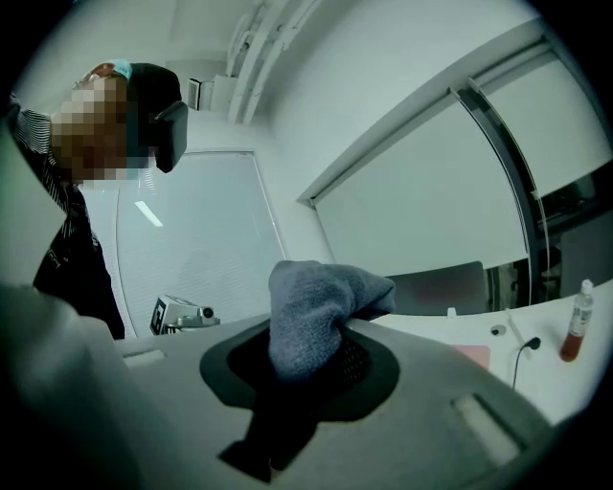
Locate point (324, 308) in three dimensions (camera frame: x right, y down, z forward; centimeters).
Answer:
(1.0, 3.7, 7.8)

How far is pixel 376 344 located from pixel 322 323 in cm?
3.0

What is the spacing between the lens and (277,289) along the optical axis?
3.68 inches

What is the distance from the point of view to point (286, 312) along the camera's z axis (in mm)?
76

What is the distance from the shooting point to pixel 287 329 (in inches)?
2.82

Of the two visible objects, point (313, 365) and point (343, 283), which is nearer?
point (313, 365)

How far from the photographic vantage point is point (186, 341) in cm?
5.0

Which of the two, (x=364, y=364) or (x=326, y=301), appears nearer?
(x=364, y=364)

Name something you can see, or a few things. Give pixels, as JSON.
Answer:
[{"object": "small bottle", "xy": [575, 330]}, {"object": "pale strip", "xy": [468, 355]}]

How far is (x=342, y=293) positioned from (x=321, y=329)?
26 mm

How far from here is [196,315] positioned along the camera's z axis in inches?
7.61

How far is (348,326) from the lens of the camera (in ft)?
0.24

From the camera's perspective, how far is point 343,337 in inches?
2.89

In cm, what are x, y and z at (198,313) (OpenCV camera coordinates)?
(-18.0, 11.7, 19.7)

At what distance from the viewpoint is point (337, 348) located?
7.0 cm

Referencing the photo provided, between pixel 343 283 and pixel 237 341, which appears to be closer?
pixel 237 341

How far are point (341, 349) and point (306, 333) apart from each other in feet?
0.08
